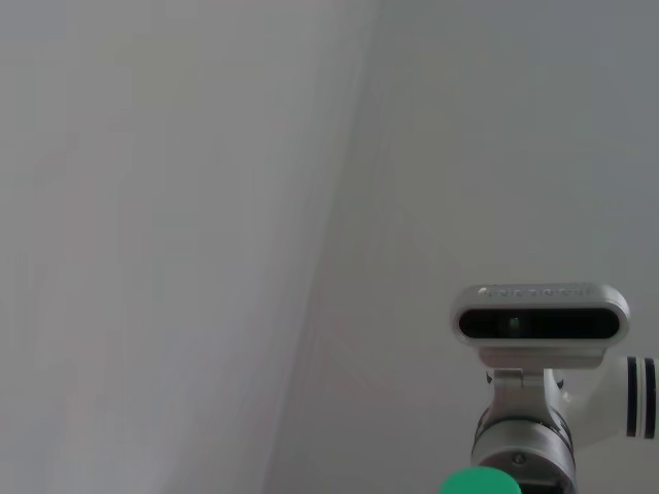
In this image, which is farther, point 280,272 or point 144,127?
point 280,272

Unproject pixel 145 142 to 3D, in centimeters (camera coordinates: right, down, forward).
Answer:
(-15.7, -9.5, 55.9)

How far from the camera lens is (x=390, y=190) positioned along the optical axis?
37.23 inches

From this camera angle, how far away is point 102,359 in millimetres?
579

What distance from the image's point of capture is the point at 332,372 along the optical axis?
3.101 feet

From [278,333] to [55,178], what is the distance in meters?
0.503

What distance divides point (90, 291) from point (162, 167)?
13.3cm

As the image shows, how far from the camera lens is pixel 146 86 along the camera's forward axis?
54.3 centimetres

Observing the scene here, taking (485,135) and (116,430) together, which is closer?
(116,430)

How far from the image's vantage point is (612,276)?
2.777ft

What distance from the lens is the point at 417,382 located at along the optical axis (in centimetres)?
90.7

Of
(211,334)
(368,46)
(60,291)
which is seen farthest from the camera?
(368,46)

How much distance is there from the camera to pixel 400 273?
3.052 feet

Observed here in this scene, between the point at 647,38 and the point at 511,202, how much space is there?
0.936ft

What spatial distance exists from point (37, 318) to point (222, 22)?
13.04 inches

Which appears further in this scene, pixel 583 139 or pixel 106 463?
pixel 583 139

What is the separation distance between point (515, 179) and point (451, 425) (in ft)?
1.179

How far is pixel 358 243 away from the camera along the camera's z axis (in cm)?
95.3

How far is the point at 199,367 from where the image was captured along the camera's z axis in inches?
29.33

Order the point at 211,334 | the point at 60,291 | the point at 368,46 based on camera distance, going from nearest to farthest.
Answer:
the point at 60,291, the point at 211,334, the point at 368,46

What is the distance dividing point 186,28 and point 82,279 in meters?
0.244

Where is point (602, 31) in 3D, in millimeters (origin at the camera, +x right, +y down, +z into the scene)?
(390, -305, 883)

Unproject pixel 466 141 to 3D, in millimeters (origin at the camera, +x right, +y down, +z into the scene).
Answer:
(211, -158, 920)
